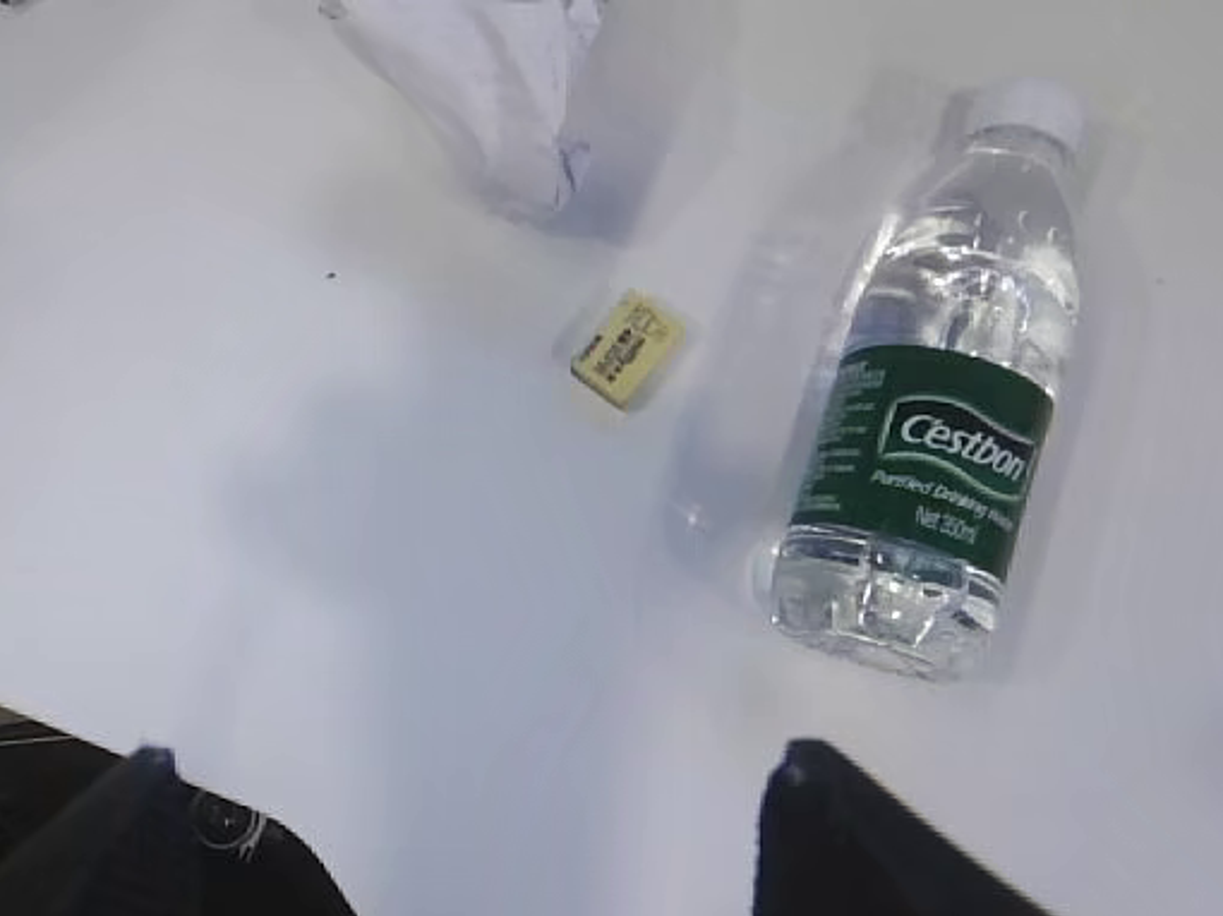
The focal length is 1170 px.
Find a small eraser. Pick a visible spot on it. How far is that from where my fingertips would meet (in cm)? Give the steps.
Where the fingertips would meet: pixel (468, 776), depth ~ 12.1 cm
Small eraser: pixel (624, 351), depth ~ 37.2 cm
Ahead = object depth - fingertip depth = 37.2 - 12.1 = 25.1 cm
Right of the fingertips ~ 4.7 cm
Down from the fingertips ~ -8.2 cm
Distance = sqrt(ahead**2 + right**2 + down**2) = sqrt(25.1**2 + 4.7**2 + (-8.2)**2) = 26.8 cm
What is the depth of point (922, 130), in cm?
38.9
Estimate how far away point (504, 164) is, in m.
0.350
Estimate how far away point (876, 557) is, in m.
0.309
